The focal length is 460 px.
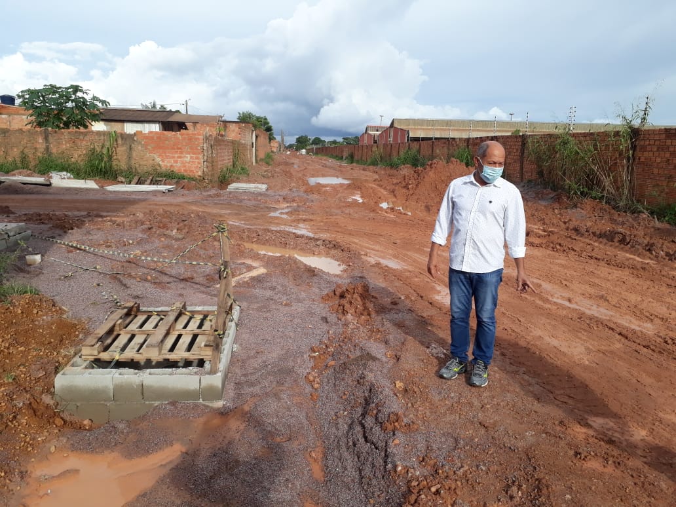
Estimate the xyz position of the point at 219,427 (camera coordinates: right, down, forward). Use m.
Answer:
(-0.84, 1.24, 3.29)

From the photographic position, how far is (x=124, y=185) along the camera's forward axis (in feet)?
52.9

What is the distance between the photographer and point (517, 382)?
140 inches

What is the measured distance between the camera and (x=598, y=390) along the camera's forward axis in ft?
11.7

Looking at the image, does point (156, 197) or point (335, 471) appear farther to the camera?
point (156, 197)

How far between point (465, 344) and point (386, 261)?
13.4 ft

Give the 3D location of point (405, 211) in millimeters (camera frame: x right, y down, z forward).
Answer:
(1892, -1179, 12938)

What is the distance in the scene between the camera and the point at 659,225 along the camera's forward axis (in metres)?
9.02

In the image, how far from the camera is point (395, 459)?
2.76 m

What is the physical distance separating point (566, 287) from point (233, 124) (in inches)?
1063

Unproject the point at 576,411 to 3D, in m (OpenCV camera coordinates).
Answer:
(1.66, 1.09, 3.22)

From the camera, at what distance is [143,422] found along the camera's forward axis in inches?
132

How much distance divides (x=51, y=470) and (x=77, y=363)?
0.93 m

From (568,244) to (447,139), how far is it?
15.1 m

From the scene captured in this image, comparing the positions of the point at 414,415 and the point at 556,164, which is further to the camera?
the point at 556,164

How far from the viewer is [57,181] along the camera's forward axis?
16.1 meters

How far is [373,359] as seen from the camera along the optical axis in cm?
397

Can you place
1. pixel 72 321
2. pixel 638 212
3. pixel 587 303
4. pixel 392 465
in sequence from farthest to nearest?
pixel 638 212 > pixel 587 303 > pixel 72 321 > pixel 392 465

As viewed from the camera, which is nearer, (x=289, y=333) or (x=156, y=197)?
(x=289, y=333)

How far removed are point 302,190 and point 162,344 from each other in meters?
13.7

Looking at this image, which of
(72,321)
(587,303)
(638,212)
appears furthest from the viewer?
(638,212)

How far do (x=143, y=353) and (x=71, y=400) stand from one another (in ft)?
1.90

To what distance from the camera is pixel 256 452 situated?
3064 mm
